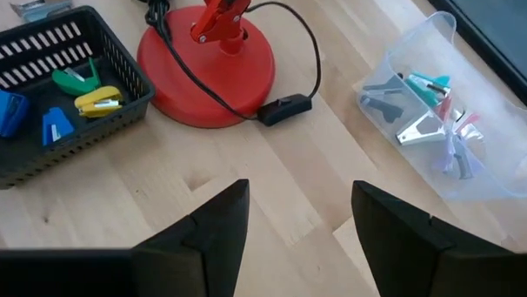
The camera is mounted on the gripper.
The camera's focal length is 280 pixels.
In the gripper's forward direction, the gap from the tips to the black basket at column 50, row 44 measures 18cm.
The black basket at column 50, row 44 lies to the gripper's left.
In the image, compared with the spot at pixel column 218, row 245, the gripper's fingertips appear higher.
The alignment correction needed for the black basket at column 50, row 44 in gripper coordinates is 22cm left and 5cm up.
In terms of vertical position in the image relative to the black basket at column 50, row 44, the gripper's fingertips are further down.
